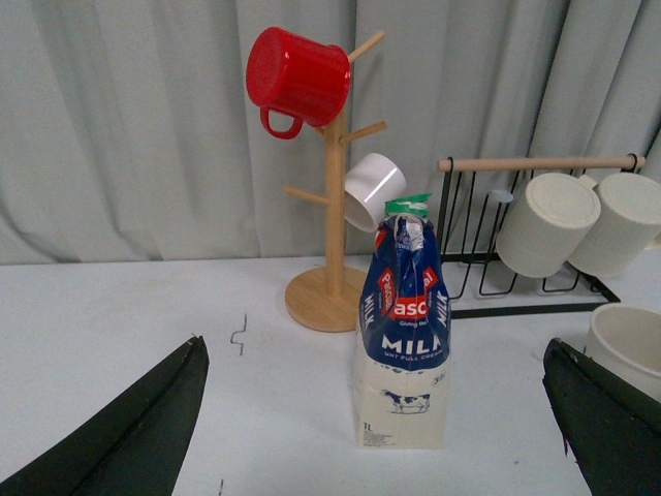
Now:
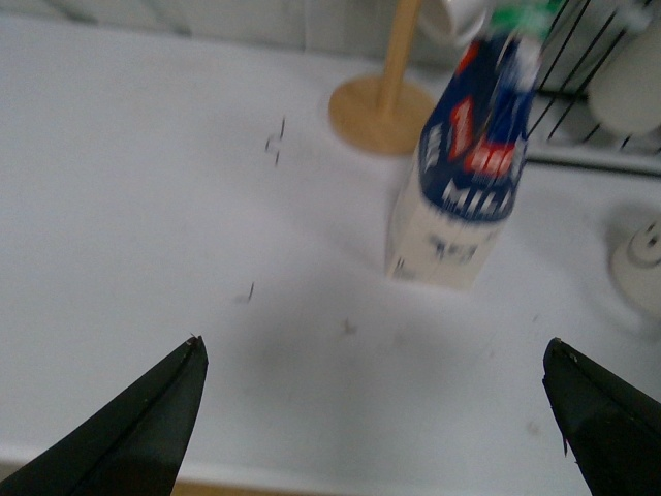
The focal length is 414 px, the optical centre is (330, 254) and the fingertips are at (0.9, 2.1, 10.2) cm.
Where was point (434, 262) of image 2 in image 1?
[396, 421]
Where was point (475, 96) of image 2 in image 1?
[391, 266]
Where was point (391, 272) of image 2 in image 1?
[362, 441]
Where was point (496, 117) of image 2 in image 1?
[402, 277]
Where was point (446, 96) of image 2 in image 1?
[372, 270]
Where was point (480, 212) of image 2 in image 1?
[418, 359]
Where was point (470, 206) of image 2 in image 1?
[407, 356]
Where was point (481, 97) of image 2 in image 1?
[394, 266]
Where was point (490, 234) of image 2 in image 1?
[436, 379]
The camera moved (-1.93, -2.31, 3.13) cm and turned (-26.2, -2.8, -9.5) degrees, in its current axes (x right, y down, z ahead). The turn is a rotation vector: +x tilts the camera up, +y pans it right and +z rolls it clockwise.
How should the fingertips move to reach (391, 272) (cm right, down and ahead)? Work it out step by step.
Same point in image 1: (362, 441)
Lens distortion: small
Corrected for the turn = (362, 441) rotated by (26.2, 2.8, 9.5) degrees = (365, 245)
Disparity in y = 245 - 272 = -27 px
Pixels from centre = 245 - 254 = -9 px
Depth = (focal length * move down - pixels from centre * move ahead) / disparity = (414 * (-2.31) - (-9) * 3.13) / (-27) = (-956.34 - (-28.17)) / (-27) = -928.17 / (-27) = 34.4 cm
Right of the camera = (x - centre x) * depth / focal length = (391 - 330) * 34.4 / 414 = 5.1 cm
Down from the camera = (y - centre y) * depth / focal length = (272 - 254) * 34.4 / 414 = 1.5 cm
From the fingertips = (right, down, depth) - fingertips = (5.1, 1.5, 34.4) - (0.9, 2.1, 10.2) = (4.2, -0.6, 24.2) cm
Would the fingertips close on that exact spot? no
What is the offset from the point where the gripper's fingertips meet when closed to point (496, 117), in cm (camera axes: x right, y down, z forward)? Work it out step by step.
Same point in image 1: (402, 277)
Lens distortion: small
Corrected for the turn = (402, 277) rotated by (26.2, 2.8, 9.5) degrees = (441, 93)
Disparity in x = 441 - 496 = -55 px
Pixels from centre = 441 - 330 = 111 px
Depth = (focal length * move right - pixels from centre * move ahead) / disparity = (414 * (-1.93) - 111 * 3.13) / (-55) = (-799.02 - 347.43) / (-55) = -1146.45 / (-55) = 20.8 cm
Right of the camera = (x - centre x) * depth / focal length = (496 - 330) * 20.8 / 414 = 8.3 cm
Down from the camera = (y - centre y) * depth / focal length = (117 - 254) * 20.8 / 414 = -6.9 cm
From the fingertips = (right, down, depth) - fingertips = (8.3, -6.9, 20.8) - (0.9, 2.1, 10.2) = (7.4, -9.0, 10.6) cm
Would the fingertips close on that exact spot? no
